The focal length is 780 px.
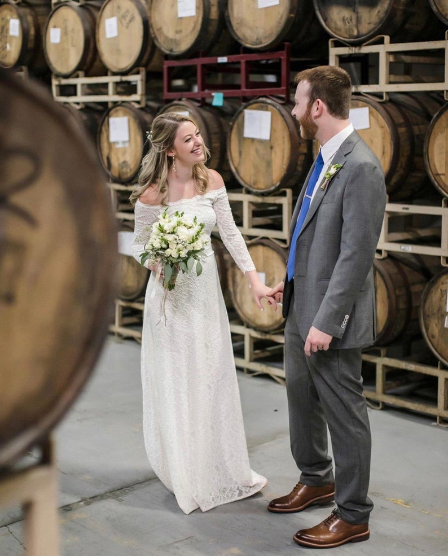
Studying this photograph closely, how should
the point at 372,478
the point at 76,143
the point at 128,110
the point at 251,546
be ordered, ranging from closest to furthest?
the point at 76,143, the point at 251,546, the point at 372,478, the point at 128,110

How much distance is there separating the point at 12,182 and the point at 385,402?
4.61 metres

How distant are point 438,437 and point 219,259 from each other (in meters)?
2.25

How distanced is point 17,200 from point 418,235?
467cm

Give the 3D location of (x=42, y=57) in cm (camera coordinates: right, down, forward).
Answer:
(-199, -242, 862)

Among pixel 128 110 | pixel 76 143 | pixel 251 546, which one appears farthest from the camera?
pixel 128 110

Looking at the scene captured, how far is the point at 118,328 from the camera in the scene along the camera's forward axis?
7566 millimetres

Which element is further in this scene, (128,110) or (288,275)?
(128,110)

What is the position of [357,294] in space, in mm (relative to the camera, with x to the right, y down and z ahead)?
(560, 69, 3293)

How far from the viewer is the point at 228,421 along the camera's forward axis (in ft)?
13.3

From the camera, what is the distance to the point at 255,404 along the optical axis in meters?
5.64

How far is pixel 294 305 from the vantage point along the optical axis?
3.58 m

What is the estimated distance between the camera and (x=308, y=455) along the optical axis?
3.76 meters

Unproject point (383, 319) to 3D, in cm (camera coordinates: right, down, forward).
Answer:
(107, 28, 523)

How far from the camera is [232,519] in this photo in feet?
12.5

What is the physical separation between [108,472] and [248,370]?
7.24 ft

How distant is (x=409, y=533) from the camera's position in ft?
11.8

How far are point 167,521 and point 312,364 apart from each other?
1.10 meters

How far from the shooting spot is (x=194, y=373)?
156 inches

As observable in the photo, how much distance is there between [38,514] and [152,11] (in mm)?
5761

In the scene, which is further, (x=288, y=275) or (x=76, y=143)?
(x=288, y=275)

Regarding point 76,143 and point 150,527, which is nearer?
point 76,143

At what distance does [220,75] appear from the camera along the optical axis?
7.51 metres
